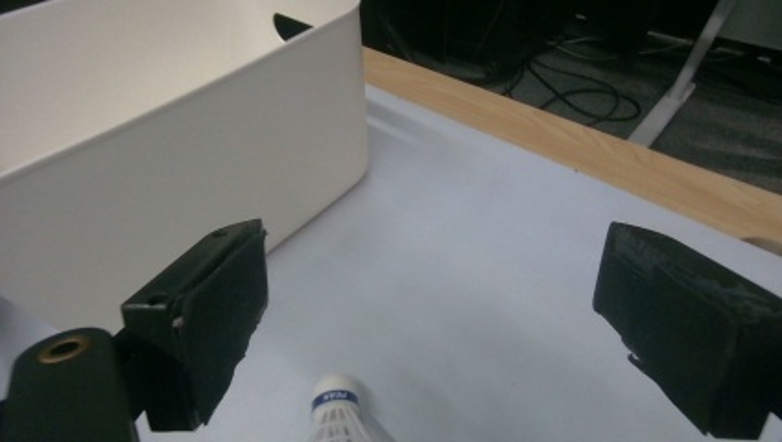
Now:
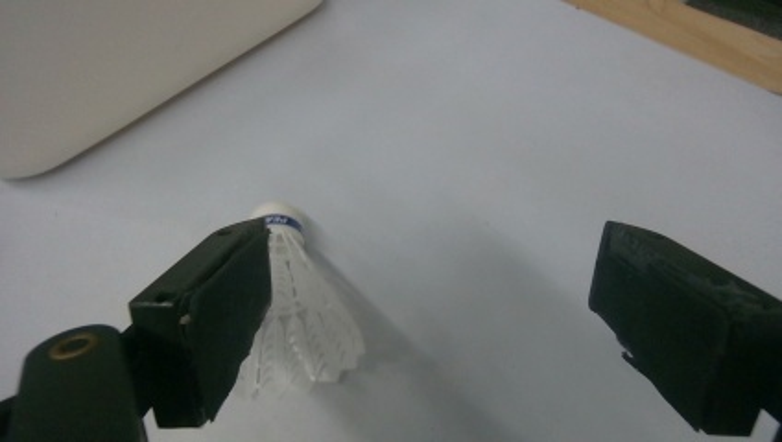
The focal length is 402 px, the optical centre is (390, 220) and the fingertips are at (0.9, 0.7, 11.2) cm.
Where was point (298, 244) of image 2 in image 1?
[354, 414]
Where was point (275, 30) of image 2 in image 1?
[325, 207]
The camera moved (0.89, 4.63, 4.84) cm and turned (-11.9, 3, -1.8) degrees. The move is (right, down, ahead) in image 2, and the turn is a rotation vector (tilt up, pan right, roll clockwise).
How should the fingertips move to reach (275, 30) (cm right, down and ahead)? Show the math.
In image 1: (325, 207)
Lens distortion: small
With the camera's turn undone = (325, 207) rotated by (11.9, -3, 1.8) degrees = (303, 119)
Shift in y = 119 − 30 = 89 px
Pixels from centre = 119 − 220 = -101 px
Depth = (focal length × move down − pixels from centre × move ahead) / shift = (402 × 4.63 − (-101) × 4.84) / 89 = (1861.26 − (-488.84)) / 89 = 2350.1 / 89 = 26.4 cm
Right of the camera = (x − centre x) × depth / focal length = (275 − 390) × 26.4 / 402 = -7.6 cm
Down from the camera = (y − centre y) × depth / focal length = (30 − 220) × 26.4 / 402 = -12.5 cm
Offset = (right, down, depth) − fingertips = (-7.6, -12.5, 26.4) − (0.9, 0.7, 11.2) = (-8.5, -13.2, 15.2) cm
Between the fingers? no
